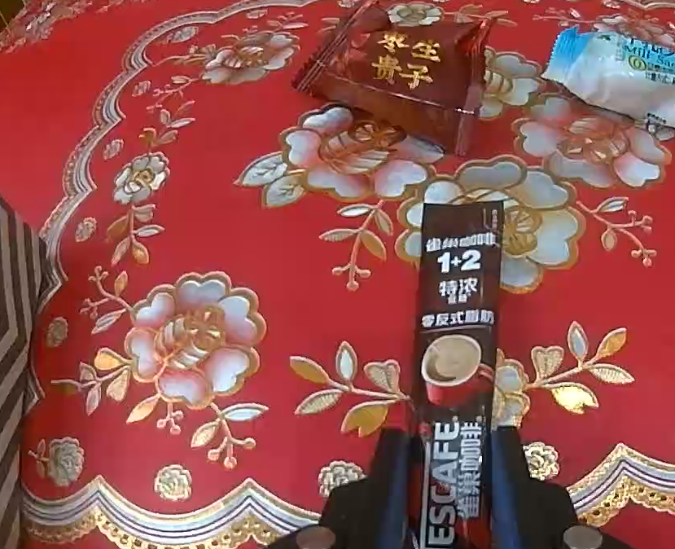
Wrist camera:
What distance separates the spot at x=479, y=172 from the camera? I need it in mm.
169 millimetres.
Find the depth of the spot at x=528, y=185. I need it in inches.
6 inches.
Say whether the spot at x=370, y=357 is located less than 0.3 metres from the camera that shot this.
Yes.
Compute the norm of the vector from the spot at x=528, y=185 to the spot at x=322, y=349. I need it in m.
0.09 metres.
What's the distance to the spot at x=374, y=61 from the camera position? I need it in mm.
167 millimetres.
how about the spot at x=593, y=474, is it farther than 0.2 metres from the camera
No.
